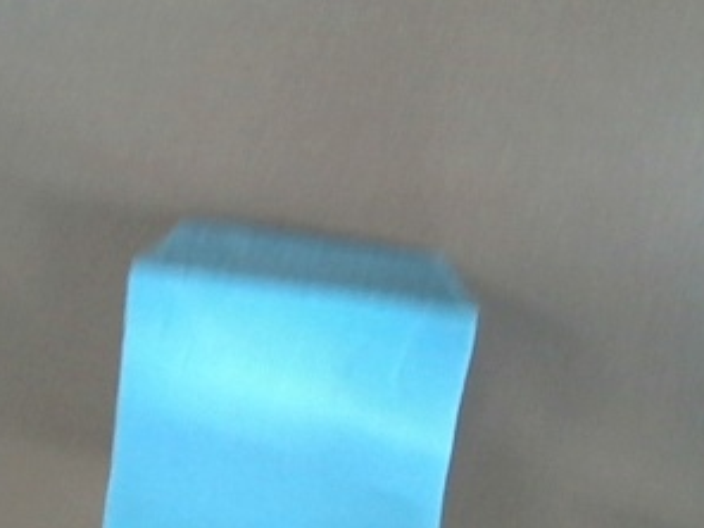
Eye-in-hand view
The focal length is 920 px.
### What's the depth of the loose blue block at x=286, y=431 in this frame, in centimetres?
15.6

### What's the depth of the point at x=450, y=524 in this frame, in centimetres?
22.3

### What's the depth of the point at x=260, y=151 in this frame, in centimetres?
20.8

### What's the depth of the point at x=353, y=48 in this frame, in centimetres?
20.4

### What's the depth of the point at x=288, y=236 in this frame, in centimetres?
20.9

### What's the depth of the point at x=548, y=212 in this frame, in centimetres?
21.1

